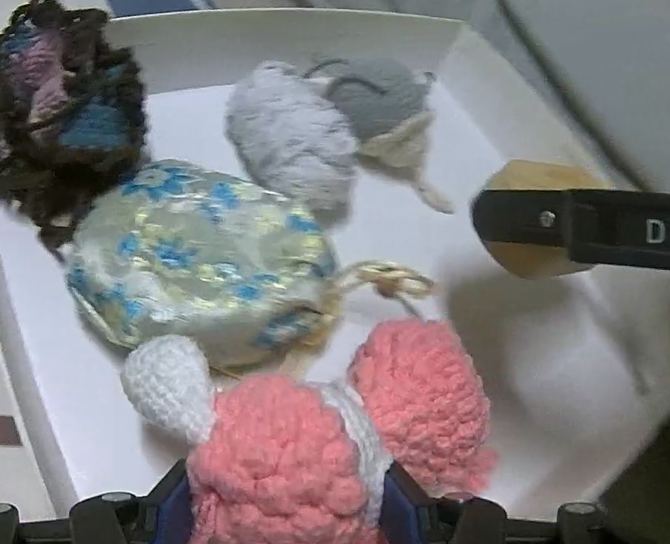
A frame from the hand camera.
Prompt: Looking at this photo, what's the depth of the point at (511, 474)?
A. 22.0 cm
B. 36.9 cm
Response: A. 22.0 cm

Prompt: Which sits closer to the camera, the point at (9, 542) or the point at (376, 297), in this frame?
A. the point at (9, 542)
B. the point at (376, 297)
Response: A. the point at (9, 542)

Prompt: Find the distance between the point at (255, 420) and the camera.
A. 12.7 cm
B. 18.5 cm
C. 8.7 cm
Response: A. 12.7 cm

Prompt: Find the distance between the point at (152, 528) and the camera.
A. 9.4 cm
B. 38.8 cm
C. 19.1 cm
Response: A. 9.4 cm

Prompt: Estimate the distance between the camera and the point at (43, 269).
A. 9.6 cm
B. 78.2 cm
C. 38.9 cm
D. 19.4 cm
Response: D. 19.4 cm

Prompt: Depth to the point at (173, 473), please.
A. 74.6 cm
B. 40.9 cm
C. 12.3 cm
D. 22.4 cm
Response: C. 12.3 cm

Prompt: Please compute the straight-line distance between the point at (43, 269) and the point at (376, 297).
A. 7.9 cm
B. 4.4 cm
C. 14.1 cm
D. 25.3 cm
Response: C. 14.1 cm

